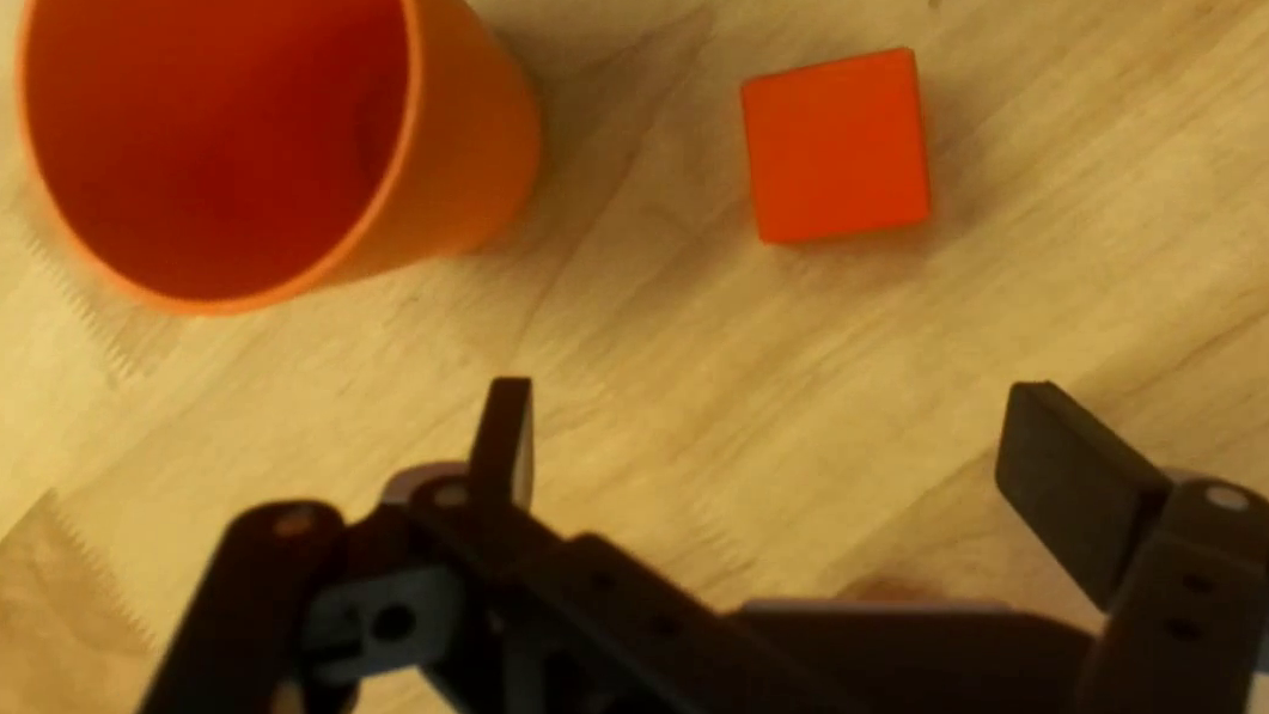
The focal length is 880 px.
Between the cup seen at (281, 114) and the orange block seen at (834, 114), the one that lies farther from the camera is the cup.
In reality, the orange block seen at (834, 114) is 3 cm wide.
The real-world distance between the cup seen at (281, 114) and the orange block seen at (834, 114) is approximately 12 cm.
